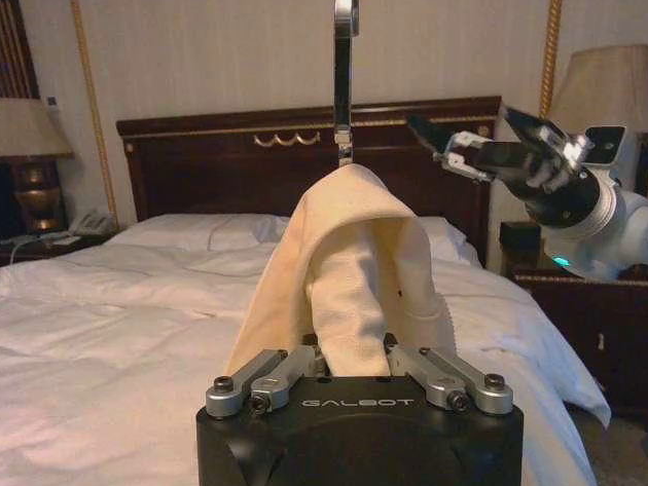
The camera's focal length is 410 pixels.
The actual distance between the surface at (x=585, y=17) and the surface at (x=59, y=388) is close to 2.14 m.
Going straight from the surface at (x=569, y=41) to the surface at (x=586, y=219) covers 1.65 m.
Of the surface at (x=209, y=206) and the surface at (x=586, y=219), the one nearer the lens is the surface at (x=586, y=219).
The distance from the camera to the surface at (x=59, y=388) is 0.80 m.
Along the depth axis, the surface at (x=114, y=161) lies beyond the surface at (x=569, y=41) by 0.71 m.
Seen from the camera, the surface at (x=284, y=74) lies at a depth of 1.98 m.
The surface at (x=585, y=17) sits 1.62 m from the camera.
